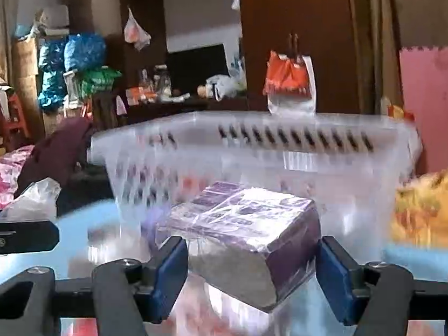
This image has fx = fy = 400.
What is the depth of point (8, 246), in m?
0.177
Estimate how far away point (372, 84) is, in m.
2.580
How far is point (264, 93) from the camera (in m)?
2.685
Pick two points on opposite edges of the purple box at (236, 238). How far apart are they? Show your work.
Real size ≈ 4.0 cm
Opposite edges: (213, 285), (261, 189)
Size in the image = √((261 - 213)² + (285 - 189)²) = 107 px
